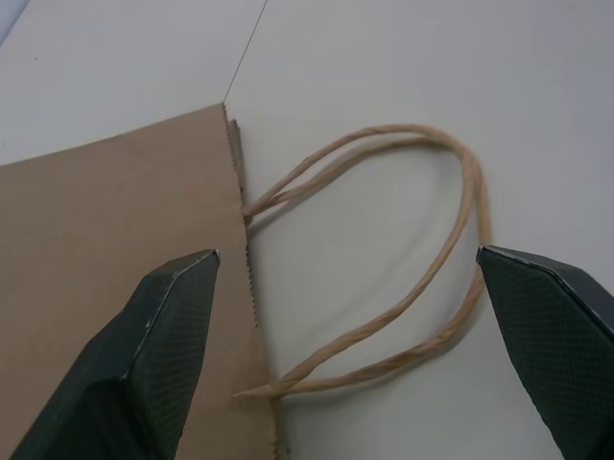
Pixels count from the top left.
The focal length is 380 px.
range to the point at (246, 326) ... 132 mm
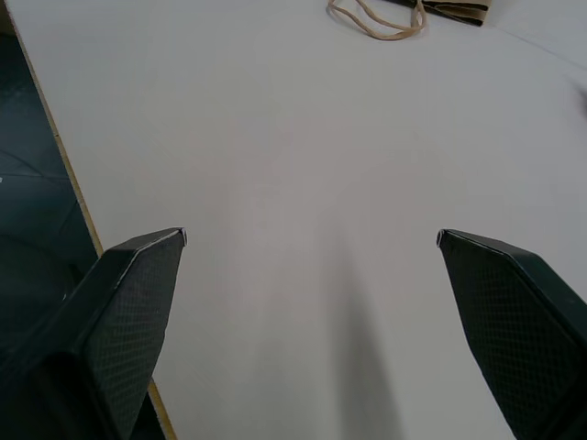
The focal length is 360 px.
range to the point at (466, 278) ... 87 mm
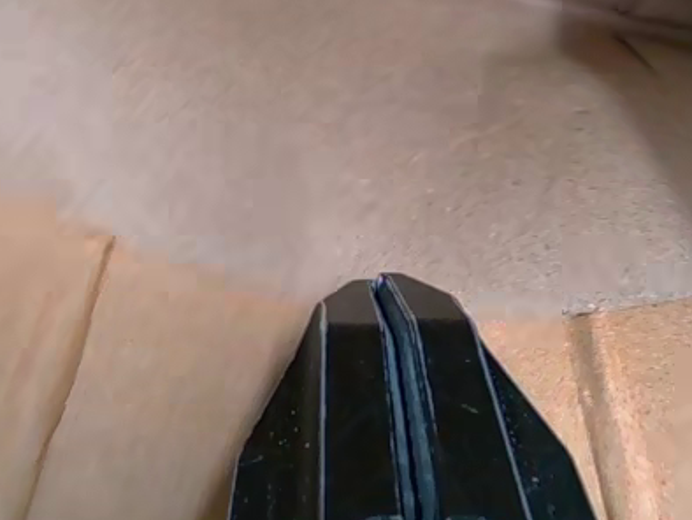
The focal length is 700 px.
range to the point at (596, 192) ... 121 mm
